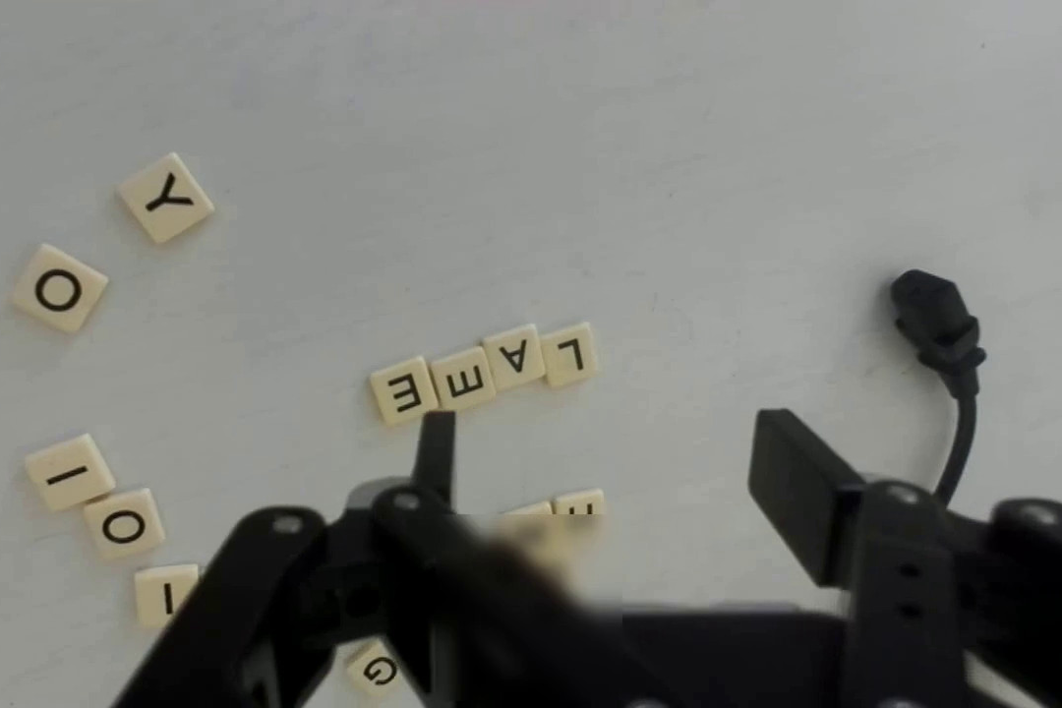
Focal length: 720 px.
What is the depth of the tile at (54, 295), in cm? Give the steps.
Actual span ≈ 1.9 cm
Opposite edges: (41, 320), (75, 259)
Apparent span = √((75 - 41)² + (320 - 259)²) = 70 px
Distance = focal length · actual span / apparent span = 720 · 1.9 / 70 = 19.5 cm
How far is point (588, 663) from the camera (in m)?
0.08
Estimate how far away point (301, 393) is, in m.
0.23
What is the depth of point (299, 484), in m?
0.23
